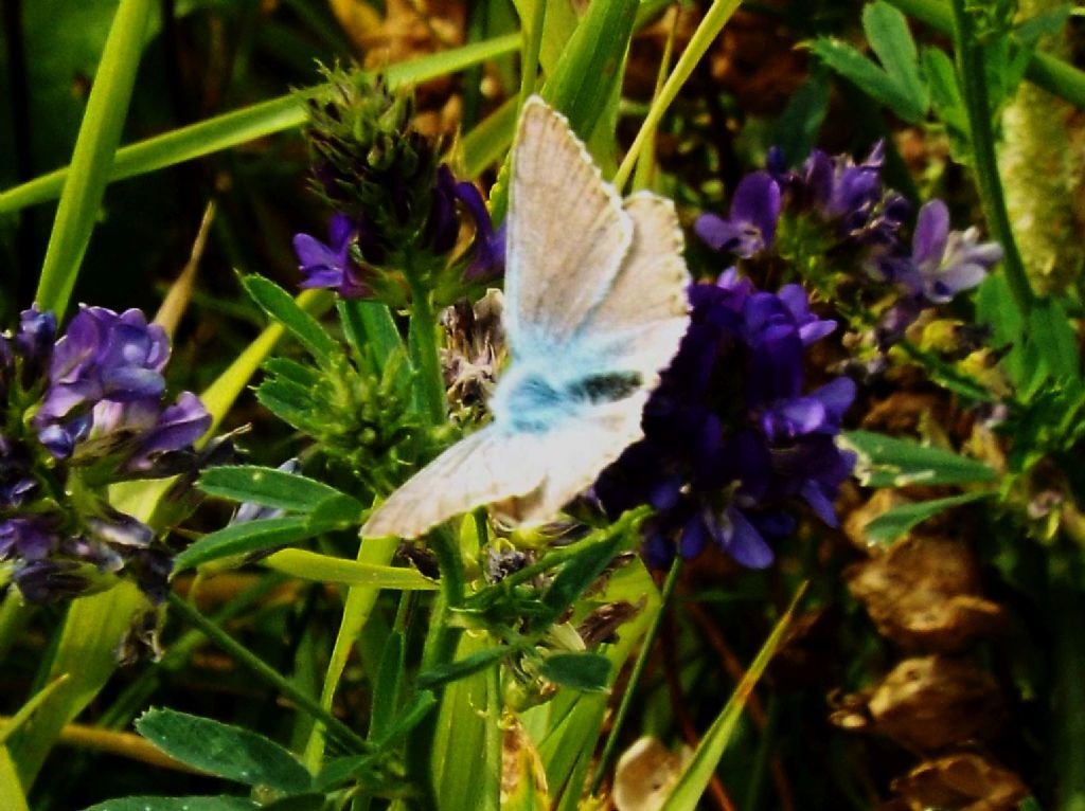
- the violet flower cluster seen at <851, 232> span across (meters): 0.019
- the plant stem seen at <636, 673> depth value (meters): 0.145
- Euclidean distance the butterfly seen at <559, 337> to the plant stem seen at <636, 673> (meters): 0.035
